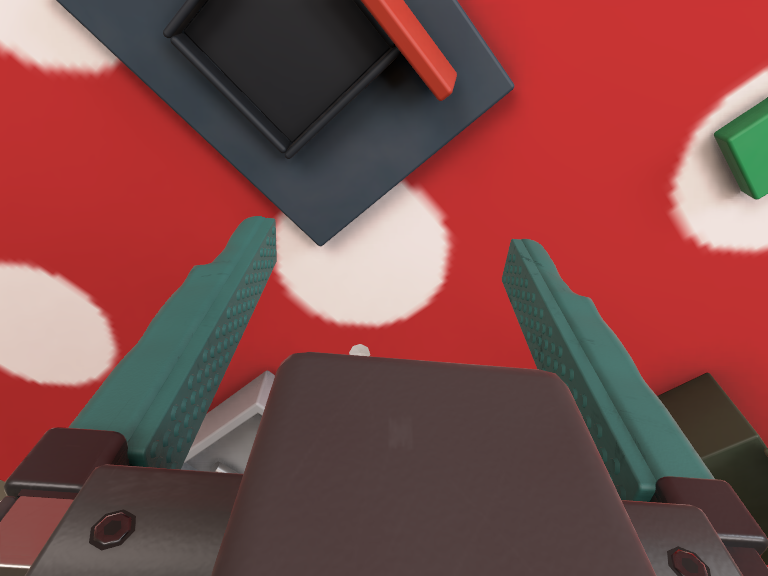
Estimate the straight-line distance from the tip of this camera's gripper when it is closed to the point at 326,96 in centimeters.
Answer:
11.3

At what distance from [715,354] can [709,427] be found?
54mm

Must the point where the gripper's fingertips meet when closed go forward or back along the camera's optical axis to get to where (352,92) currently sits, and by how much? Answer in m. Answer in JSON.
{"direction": "forward", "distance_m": 0.058}

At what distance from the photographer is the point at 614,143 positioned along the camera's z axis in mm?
263

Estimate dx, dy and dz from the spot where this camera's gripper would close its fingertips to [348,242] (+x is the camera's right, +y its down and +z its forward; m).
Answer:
(-0.025, -0.015, 0.132)

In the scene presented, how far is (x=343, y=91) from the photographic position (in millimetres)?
238

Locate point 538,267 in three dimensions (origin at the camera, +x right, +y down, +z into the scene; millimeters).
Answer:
(47, -6, 146)

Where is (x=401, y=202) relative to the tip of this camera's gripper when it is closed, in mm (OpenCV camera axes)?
(8, -38, 117)

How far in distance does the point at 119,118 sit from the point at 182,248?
0.082 m

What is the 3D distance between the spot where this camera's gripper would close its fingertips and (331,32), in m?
0.123

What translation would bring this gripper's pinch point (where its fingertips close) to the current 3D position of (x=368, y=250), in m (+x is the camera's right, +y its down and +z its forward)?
(-0.013, -0.010, 0.135)

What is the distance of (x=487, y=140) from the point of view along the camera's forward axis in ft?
0.865

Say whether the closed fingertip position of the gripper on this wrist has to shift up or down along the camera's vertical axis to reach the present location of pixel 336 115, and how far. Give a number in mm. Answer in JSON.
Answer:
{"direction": "up", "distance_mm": 76}

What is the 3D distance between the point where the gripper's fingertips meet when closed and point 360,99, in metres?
0.111

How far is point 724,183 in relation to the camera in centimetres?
27.5

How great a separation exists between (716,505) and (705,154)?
0.254 m

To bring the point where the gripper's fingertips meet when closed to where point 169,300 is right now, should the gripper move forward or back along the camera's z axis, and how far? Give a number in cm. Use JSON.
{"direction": "back", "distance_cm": 5.5}

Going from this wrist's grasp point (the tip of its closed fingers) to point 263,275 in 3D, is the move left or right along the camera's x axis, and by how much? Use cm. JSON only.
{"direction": "left", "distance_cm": 4.0}

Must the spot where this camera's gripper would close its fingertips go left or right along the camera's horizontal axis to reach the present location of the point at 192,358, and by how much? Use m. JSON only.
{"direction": "left", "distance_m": 0.042}

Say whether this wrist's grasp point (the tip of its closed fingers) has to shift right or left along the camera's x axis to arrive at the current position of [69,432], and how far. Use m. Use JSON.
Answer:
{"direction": "left", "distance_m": 0.052}
